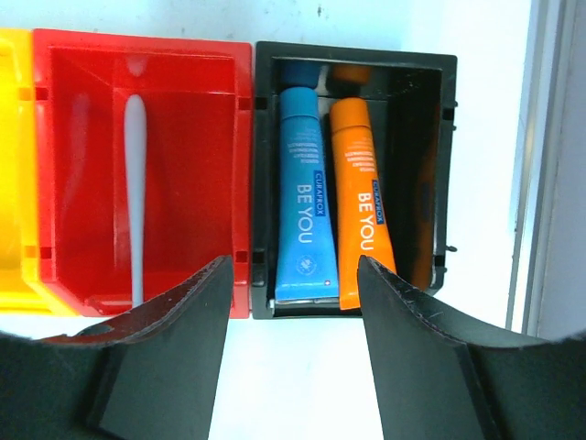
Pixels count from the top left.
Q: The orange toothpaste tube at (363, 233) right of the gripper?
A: Yes.
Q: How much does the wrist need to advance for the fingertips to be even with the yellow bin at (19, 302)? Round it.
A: 3 centimeters.
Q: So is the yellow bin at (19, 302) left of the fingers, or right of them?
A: Left.
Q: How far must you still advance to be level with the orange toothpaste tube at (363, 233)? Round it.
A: 7 centimeters.
